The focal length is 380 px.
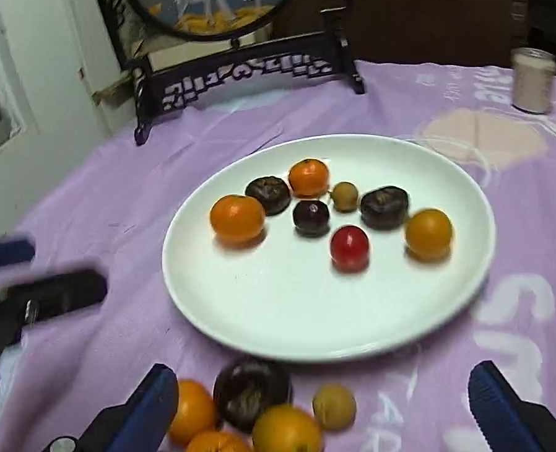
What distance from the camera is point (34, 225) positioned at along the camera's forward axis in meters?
0.465

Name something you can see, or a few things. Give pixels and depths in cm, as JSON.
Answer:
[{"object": "pale jar", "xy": [534, 79], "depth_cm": 41.1}, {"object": "large orange", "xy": [237, 218], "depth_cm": 29.7}, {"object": "white plate", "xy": [282, 316], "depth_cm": 25.4}, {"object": "red tomato", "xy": [348, 246], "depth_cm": 26.1}]

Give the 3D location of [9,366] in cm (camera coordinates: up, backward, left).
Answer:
(-11.6, -26.3, 24.7)

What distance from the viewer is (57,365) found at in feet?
0.850

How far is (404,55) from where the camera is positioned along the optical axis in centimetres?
112.4

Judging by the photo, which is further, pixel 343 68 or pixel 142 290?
pixel 343 68

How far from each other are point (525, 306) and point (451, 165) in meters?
0.143

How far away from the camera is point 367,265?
27.4 cm

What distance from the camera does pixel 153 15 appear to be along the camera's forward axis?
536 millimetres

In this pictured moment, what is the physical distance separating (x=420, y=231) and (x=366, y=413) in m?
0.129

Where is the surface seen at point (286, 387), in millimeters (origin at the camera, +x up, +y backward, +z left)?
(-89, -197, -3)

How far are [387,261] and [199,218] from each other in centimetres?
16.6

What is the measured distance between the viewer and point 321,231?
1.029 ft

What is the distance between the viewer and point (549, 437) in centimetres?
5.9

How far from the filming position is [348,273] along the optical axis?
272mm

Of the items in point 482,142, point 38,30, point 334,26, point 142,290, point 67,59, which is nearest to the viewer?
point 142,290

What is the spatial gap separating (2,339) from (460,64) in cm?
129.3

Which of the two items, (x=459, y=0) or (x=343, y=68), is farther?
(x=459, y=0)
